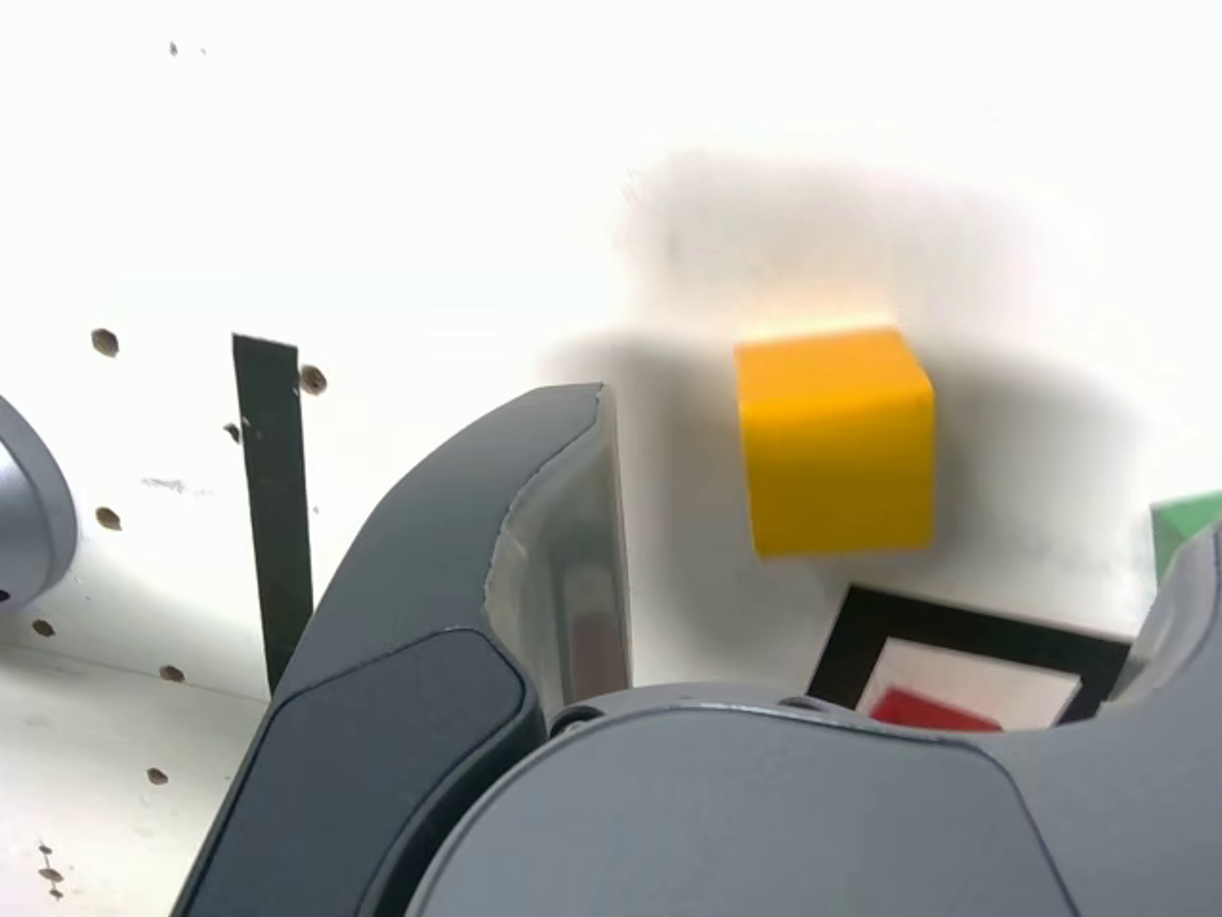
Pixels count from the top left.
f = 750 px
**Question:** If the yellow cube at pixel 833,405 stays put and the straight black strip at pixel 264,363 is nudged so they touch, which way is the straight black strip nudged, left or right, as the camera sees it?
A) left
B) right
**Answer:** B

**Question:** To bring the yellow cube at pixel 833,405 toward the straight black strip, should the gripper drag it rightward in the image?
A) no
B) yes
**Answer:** A

